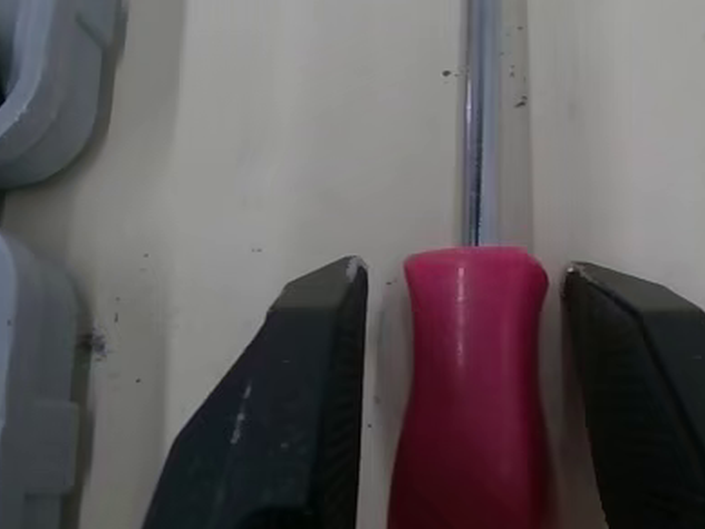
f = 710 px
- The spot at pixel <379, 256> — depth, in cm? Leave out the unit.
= 11.2
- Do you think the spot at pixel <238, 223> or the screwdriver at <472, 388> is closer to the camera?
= screwdriver at <472, 388>
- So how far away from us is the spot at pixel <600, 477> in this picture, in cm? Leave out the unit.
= 8.5
